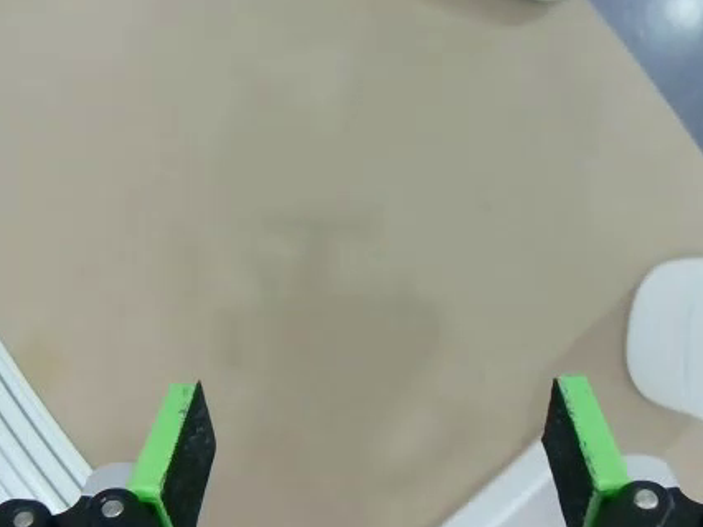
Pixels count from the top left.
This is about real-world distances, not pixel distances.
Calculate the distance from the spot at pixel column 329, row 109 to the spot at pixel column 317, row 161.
Approximately 4.3 cm
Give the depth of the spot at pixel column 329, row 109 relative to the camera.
Approximately 46.9 cm
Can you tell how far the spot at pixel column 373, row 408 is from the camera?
Approximately 46.7 cm
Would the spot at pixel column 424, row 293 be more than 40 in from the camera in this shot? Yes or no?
No
